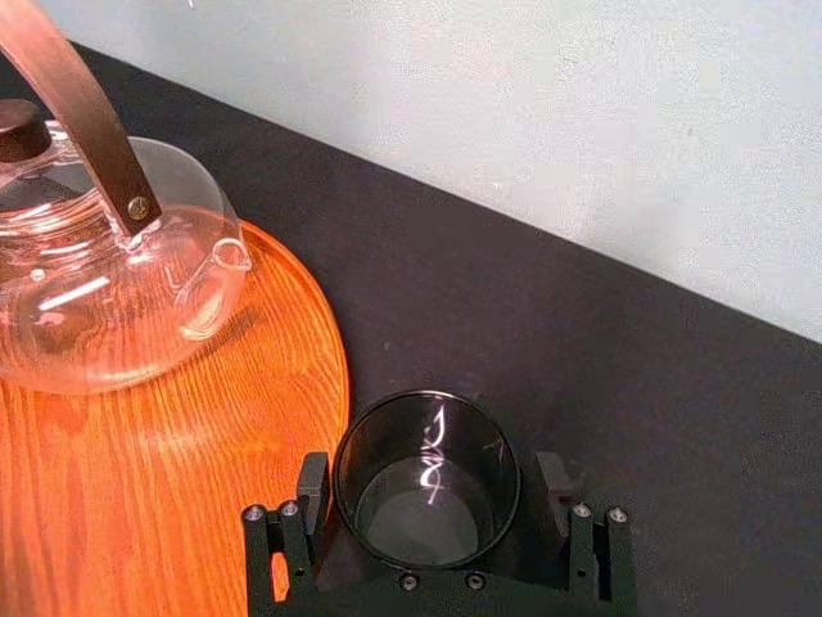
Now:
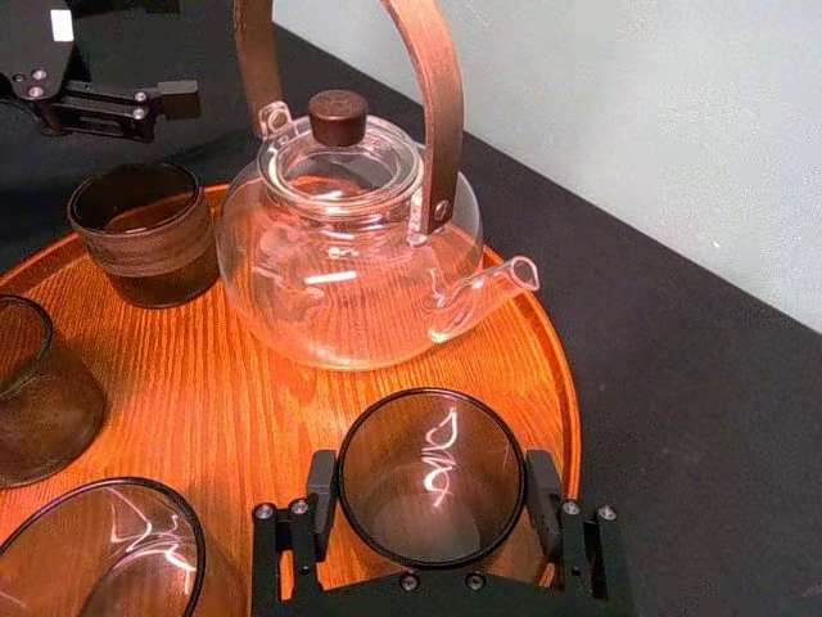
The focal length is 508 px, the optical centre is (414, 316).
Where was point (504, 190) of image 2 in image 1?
[295, 170]
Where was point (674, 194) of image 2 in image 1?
[447, 143]
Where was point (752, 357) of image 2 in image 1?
[530, 285]
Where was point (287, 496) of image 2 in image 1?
[52, 537]
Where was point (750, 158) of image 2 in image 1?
[491, 96]
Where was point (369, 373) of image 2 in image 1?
[145, 385]
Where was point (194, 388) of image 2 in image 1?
out of view
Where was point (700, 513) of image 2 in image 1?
hidden
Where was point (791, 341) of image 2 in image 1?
[566, 262]
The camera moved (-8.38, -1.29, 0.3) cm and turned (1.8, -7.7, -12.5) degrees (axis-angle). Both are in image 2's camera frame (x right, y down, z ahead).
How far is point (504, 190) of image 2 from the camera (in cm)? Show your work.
Same point in image 1: (295, 170)
Lens distortion: small
With the camera's turn undone = (295, 170) rotated by (-1.8, 7.7, 12.5) degrees = (397, 175)
Disparity in x = 397 − 504 = -107 px
Pixels from centre = 397 − 414 = -17 px
Depth = (focal length × move right − pixels from centre × move ahead) ÷ disparity = (508 × (-8.38) − (-17) × 0.3) ÷ (-107) = (-4257.04 − (-5.1)) ÷ (-107) = -4251.94 ÷ (-107) = 39.7 cm
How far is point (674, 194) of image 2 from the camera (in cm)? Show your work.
Same point in image 1: (447, 143)
Lens distortion: small
With the camera's turn undone = (447, 143) rotated by (-1.8, 7.7, 12.5) degrees = (551, 176)
Disparity in x = 551 − 674 = -123 px
Pixels from centre = 551 − 414 = 137 px
Depth = (focal length × move right − pixels from centre × move ahead) ÷ disparity = (508 × (-8.38) − 137 × 0.3) ÷ (-123) = (-4257.04 − 41.1) ÷ (-123) = -4298.14 ÷ (-123) = 34.9 cm
